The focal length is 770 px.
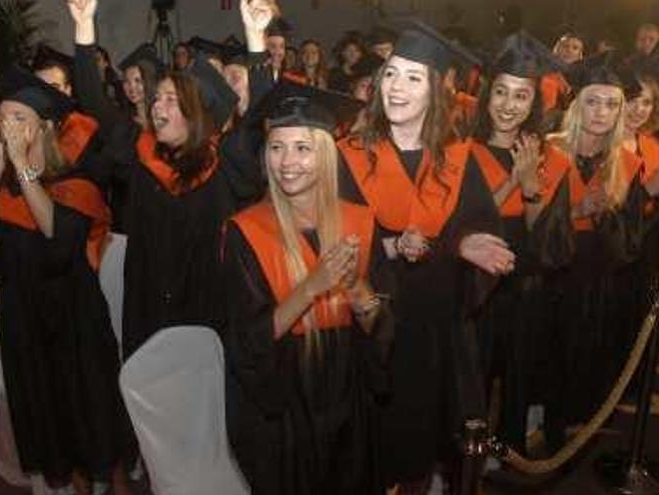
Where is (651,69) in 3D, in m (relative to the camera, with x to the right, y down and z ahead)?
(1.91, -1.06, 4.59)

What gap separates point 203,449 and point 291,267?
72cm

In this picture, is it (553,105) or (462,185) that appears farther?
(553,105)

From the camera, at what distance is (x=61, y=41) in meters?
11.0

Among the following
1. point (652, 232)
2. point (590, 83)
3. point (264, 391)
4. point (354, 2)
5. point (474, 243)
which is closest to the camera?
point (264, 391)

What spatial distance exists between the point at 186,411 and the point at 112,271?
1.39 meters

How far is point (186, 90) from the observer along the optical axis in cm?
353

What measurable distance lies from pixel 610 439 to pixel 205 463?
9.23ft

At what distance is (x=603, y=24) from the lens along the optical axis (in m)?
13.3

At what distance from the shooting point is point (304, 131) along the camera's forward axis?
2.66 m

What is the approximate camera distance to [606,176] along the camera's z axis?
12.7 ft

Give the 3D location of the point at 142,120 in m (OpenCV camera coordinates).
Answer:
(-1.11, -0.75, 4.54)

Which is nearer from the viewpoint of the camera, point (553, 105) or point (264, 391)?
point (264, 391)

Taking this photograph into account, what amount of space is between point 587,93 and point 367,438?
206 centimetres

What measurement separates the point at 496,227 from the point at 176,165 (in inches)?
59.8

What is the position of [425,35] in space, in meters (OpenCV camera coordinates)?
(0.39, -0.87, 3.15)

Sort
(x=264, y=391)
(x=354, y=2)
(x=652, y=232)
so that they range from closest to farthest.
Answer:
(x=264, y=391) → (x=652, y=232) → (x=354, y=2)

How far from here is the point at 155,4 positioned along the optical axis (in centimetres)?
1160

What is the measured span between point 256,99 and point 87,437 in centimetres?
183

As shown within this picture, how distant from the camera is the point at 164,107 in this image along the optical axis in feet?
11.7

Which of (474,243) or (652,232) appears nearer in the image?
(474,243)

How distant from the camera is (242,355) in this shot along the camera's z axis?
8.83 ft

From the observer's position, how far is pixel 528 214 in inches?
146
